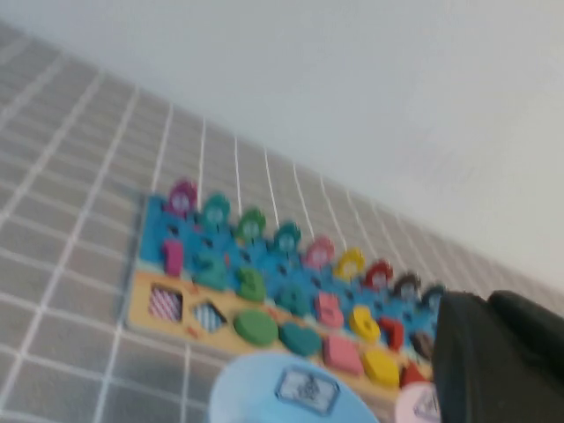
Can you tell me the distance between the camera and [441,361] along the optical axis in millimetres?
116

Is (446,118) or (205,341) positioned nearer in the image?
(205,341)

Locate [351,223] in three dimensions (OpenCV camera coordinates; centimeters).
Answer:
(9.2, 0.8, 73.0)

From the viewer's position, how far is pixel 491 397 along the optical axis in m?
0.07

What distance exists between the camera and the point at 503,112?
80.4 cm

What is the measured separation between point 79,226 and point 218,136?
356 mm

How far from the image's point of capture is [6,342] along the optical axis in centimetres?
29.9

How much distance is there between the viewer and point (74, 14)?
67.5 cm

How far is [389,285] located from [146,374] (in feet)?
1.14

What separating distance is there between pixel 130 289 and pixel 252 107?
436 mm

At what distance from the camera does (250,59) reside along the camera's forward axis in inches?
28.38

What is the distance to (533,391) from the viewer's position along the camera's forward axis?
0.07 meters

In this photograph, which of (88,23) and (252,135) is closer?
(88,23)

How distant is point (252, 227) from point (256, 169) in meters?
0.21

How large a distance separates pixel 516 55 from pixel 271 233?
0.46 m

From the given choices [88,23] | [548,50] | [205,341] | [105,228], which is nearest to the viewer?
[205,341]

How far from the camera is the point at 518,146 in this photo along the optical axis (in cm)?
84.0

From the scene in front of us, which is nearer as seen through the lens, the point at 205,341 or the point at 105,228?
the point at 205,341

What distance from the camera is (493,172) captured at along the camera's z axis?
86.1cm

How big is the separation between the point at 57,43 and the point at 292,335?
51.1cm

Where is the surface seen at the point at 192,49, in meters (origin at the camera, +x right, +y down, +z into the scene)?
(-0.120, -0.221, 0.709)

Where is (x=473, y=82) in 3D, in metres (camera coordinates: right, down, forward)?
(0.271, -0.193, 0.772)

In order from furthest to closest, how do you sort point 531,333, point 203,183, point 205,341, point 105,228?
point 203,183 → point 105,228 → point 205,341 → point 531,333
